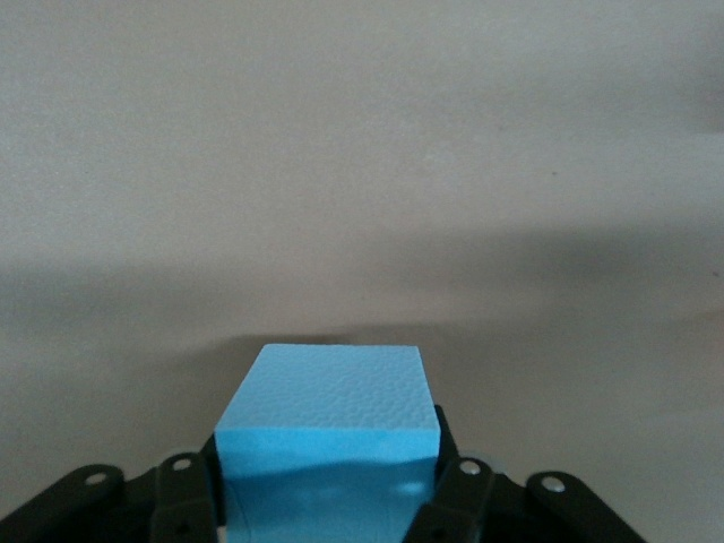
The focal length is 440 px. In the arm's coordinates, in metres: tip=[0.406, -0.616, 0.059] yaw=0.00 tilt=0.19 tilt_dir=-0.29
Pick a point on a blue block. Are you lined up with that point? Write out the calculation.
Blue block: pixel (329, 436)
Going straight down, the gripper lands at: (338, 442)
Gap right in the image ~ -0.007 m
Gap up in the image ~ 0.025 m
Image right, in the arm's axes = (cos(yaw), sin(yaw)) = (cos(0.00), sin(0.00)) = (1.000, 0.000)
Image up, in the arm's axes = (-sin(yaw), cos(yaw)) = (0.000, 1.000)
Move = gap right * image right + gap up * image up = -0.007 * (1.000, 0.000) + 0.025 * (0.000, 1.000) = (-0.007, 0.025) m
Goal = tip + move = (0.406, -0.616) + (-0.007, 0.025) = (0.399, -0.591) m
Length of the move = sqrt((-0.007)**2 + 0.025**2) = 0.026 m
Lined up (within 0.02 m)? 0.026 >= 0.02, so no
